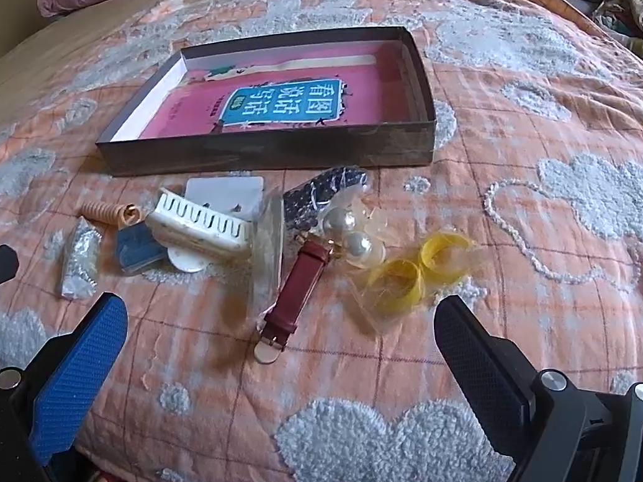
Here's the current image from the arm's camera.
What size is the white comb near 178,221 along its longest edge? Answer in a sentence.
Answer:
A ruler laid along the white comb near 178,221 would read about 70 mm.
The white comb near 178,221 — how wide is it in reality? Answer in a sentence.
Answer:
In reality, the white comb near 178,221 is 31 mm wide.
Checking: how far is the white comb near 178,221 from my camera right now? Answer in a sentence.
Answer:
Seen from the camera, the white comb near 178,221 lies at a depth of 241 mm.
